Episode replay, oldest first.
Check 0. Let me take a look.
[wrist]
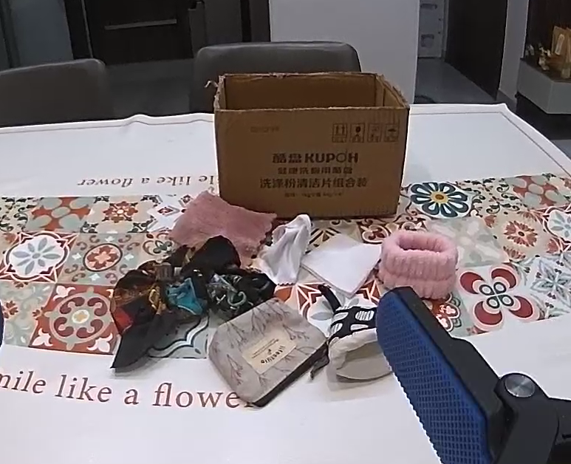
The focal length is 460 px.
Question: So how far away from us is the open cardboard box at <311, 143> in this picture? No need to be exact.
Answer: Somewhere near 52 centimetres.

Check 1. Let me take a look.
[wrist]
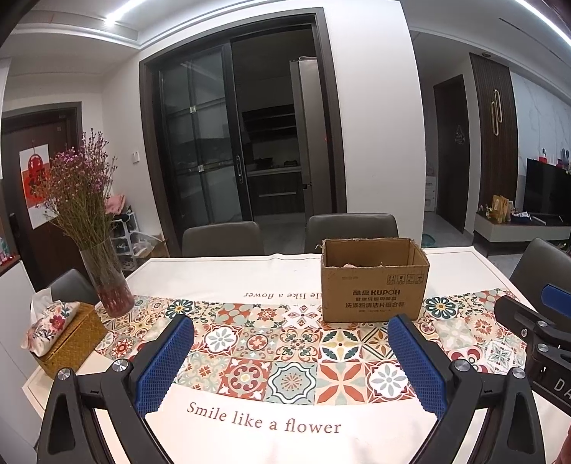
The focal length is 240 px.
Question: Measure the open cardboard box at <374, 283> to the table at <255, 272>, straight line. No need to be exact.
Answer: Estimated: 44 centimetres.

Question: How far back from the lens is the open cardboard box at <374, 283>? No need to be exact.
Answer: It's roughly 45 centimetres from the lens.

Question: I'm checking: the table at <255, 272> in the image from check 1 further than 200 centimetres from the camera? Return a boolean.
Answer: false

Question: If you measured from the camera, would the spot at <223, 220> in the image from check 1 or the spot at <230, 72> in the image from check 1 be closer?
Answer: Looks like the spot at <230, 72> in the image from check 1.

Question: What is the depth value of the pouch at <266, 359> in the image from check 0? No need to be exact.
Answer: It's roughly 41 centimetres from the lens.

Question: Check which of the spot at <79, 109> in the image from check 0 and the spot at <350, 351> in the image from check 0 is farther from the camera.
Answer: My answer is the spot at <79, 109> in the image from check 0.

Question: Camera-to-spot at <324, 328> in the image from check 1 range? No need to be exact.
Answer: I'd estimate 50 centimetres.

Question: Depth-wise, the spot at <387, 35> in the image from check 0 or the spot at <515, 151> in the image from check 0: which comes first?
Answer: The spot at <515, 151> in the image from check 0, by the look of it.

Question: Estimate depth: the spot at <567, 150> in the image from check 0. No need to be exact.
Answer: Its depth is about 231 centimetres.

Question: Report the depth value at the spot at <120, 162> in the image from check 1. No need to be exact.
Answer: Its depth is about 173 centimetres.

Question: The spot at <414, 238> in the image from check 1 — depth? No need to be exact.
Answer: Roughly 159 centimetres from the viewpoint.

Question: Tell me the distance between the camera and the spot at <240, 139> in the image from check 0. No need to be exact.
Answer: Roughly 52 centimetres from the viewpoint.

